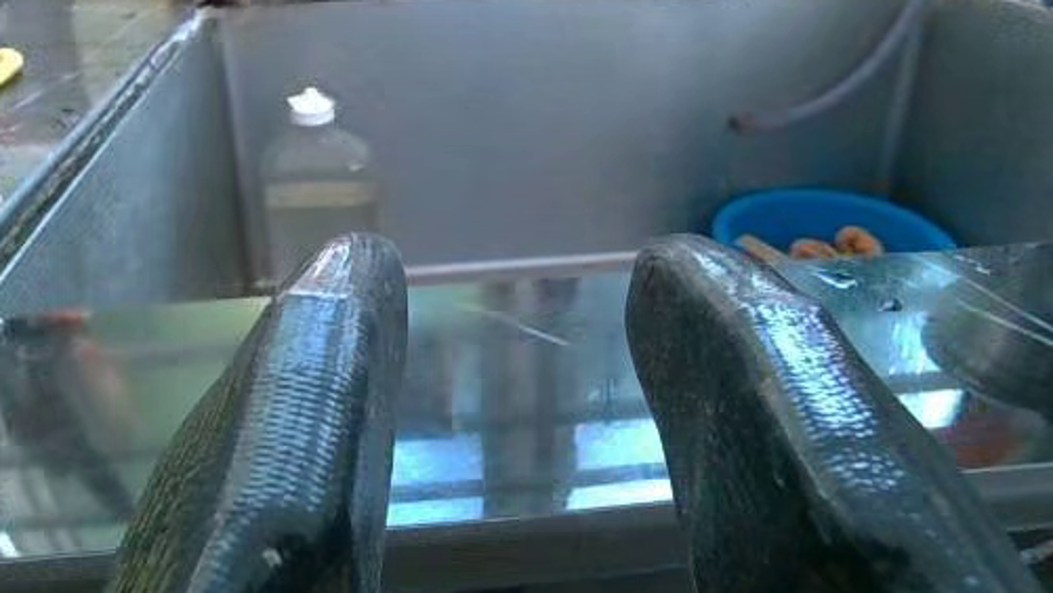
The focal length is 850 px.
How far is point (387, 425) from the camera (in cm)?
7.9
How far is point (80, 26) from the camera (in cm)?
48.9
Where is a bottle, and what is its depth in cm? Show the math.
Position in the image: (318, 179)
Edges: (263, 186), (372, 177)
Apparent size = √((372 - 263)² + (186 - 177)²) = 109 px
True size ≈ 7.4 cm
Depth = focal length × true size / apparent size = 850 × 7.4 / 109 = 57.7 cm
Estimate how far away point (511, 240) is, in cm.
66.1
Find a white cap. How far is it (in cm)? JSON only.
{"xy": [310, 106], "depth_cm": 55.4}
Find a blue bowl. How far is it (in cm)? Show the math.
Position in the image: (776, 215)
Edges: (715, 217), (930, 222)
Apparent size = √((930 - 715)² + (222 - 217)²) = 215 px
True size ≈ 14.9 cm
Depth = focal length × true size / apparent size = 850 × 14.9 / 215 = 58.9 cm
